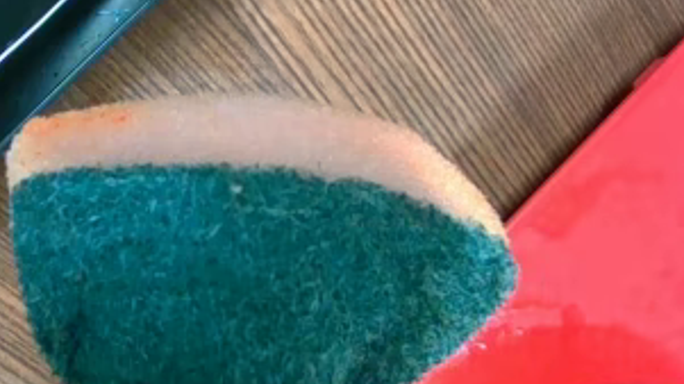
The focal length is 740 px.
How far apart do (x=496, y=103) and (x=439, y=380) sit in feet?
0.287

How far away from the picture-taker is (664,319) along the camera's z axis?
27.9cm

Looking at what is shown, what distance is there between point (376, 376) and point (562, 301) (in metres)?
0.189

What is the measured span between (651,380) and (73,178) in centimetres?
26.4

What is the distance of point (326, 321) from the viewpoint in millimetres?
73

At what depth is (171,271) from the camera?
69mm

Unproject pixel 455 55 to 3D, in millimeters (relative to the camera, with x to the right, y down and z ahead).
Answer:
(31, -39, 220)

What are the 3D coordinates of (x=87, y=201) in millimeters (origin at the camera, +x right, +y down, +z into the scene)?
(-24, 1, 67)

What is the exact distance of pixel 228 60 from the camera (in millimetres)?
189

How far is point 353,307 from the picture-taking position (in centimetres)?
7.4

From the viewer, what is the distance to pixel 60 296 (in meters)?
0.069

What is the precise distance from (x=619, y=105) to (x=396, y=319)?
7.73 inches

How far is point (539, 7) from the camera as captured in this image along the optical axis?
0.755 feet

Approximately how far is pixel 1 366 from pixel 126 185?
0.138 metres

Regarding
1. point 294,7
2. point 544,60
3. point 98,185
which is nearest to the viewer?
point 98,185

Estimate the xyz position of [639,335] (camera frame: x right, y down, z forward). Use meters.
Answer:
(0.102, 0.050, 0.275)

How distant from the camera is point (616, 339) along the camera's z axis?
0.270m

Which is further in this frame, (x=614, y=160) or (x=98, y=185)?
(x=614, y=160)

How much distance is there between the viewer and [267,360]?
72 millimetres

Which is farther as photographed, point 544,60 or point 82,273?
point 544,60

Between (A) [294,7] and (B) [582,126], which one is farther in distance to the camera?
(B) [582,126]

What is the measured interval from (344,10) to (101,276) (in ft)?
0.480

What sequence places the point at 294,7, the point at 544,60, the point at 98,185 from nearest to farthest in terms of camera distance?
the point at 98,185 < the point at 294,7 < the point at 544,60
